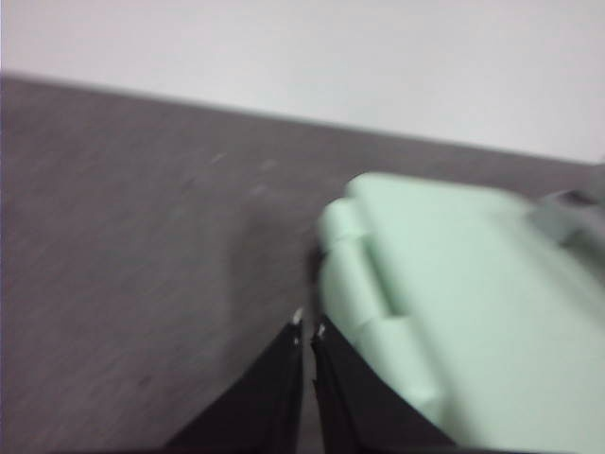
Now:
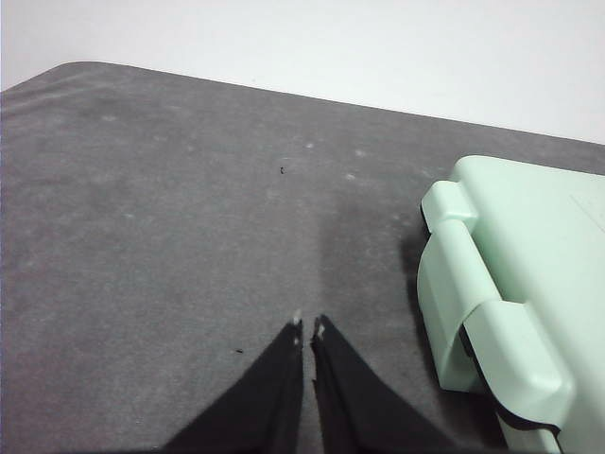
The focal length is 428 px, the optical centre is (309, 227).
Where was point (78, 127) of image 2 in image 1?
out of view
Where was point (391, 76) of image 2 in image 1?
[295, 87]
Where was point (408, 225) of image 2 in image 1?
[313, 237]
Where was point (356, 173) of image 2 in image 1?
[262, 187]
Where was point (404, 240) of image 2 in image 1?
[309, 253]
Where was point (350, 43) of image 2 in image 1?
[253, 54]
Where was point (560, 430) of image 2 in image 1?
hidden
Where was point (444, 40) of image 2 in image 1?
[342, 55]
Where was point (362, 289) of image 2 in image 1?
[271, 304]
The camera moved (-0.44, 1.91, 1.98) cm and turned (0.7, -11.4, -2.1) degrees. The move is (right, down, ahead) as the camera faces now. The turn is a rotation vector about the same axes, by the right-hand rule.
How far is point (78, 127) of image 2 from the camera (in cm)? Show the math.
Same point in image 1: out of view, so can't triangulate
Depth by eye ≈ 46.8 cm
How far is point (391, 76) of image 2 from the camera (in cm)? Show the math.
Same point in image 1: (295, 87)
Lens distortion: small
Without the rotation = (295, 87) rotated by (-0.7, 11.4, 2.1) degrees = (386, 92)
Parallax in y = 92 − 76 = 16 px
Pixels from centre = 92 − 227 = -135 px
Depth = (focal length × move down − pixels from centre × move ahead) ÷ parallax = (428 × 1.91 − (-135) × 1.98) ÷ 16 = (817.48 − (-267.3)) ÷ 16 = 1084.78 ÷ 16 = 67.8 cm
